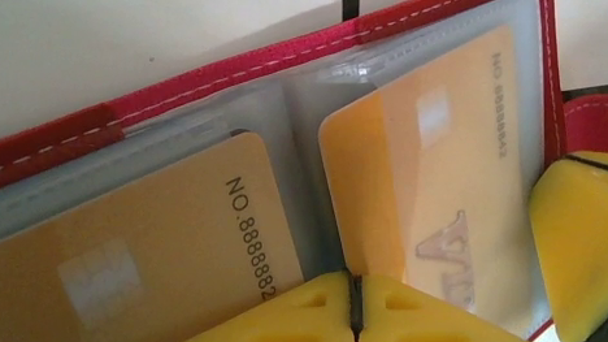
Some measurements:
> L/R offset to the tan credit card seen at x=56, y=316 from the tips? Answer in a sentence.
Taken left-right from the claw, the tan credit card seen at x=56, y=316 is located 3.9 cm left.
